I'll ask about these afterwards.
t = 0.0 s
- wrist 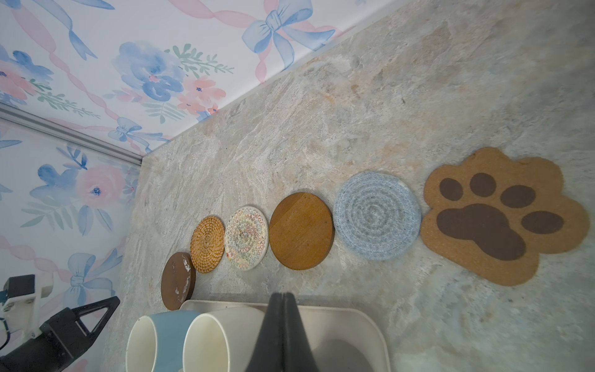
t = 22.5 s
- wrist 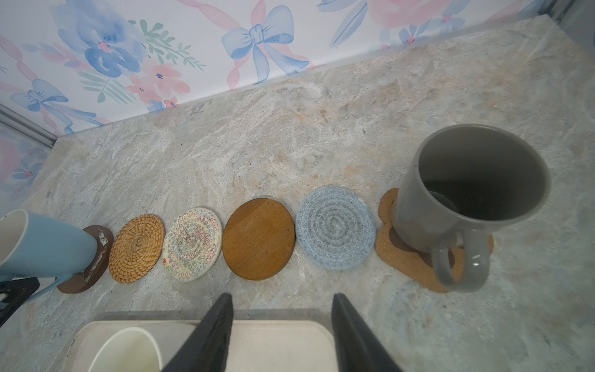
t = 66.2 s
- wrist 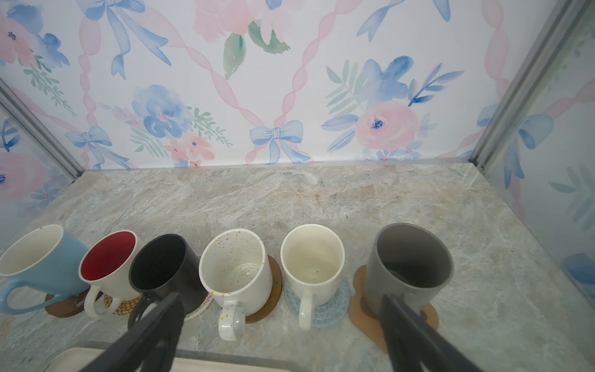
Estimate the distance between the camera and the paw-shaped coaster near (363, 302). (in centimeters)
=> 31.3 cm
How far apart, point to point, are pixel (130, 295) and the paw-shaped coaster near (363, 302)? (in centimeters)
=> 37.6 cm
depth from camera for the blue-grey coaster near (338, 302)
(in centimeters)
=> 31.7 cm
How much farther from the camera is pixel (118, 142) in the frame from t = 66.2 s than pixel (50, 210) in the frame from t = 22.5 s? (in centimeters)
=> 15.7 cm
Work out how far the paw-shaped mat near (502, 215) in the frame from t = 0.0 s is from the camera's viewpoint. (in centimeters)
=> 20.1 cm
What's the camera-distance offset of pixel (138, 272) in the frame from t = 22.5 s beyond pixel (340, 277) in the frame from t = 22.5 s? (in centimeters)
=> 7.3 cm
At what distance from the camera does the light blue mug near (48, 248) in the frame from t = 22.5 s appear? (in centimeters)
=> 29.4 cm
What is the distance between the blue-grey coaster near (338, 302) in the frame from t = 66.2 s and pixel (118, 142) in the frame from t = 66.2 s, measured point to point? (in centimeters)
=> 70.9 cm
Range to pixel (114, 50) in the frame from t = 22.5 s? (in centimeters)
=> 42.1 cm
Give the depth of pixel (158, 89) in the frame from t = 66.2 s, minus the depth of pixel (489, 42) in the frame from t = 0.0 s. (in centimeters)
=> 25.8 cm
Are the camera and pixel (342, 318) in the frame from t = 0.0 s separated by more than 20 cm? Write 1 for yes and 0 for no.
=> 1
